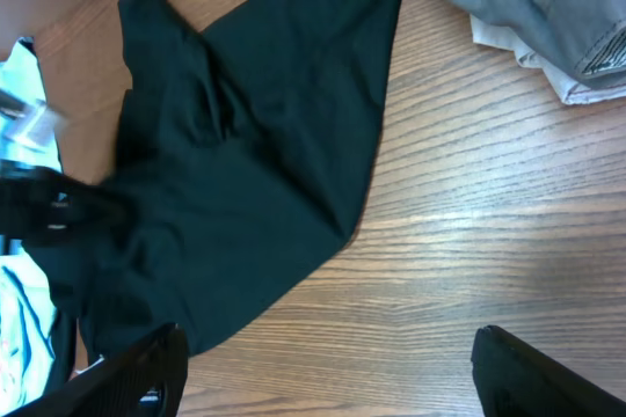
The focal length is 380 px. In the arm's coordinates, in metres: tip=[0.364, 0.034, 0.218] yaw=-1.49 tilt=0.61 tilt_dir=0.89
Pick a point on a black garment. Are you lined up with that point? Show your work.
Black garment: at (254, 109)
Where the gripper would land if lowered straight down: (460, 246)
Error right in the image ≈ -0.202 m
Error up in the image ≈ 0.127 m
Image right, in the arm's axes = (cos(yaw), sin(yaw)) = (cos(-1.49), sin(-1.49)) = (0.081, -0.997)
Image up, in the arm's axes = (-sin(yaw), cos(yaw)) = (0.997, 0.081)
Move = error right × image right + error up × image up = -0.202 × (0.081, -0.997) + 0.127 × (0.997, 0.081) = (0.110, 0.212) m
New position = tip + move = (0.364, 0.034) + (0.110, 0.212) = (0.474, 0.246) m
Length of the move = √(0.110² + 0.212²) = 0.239 m
Lined up (within 0.02 m)? 0.239 ≥ 0.02, so no
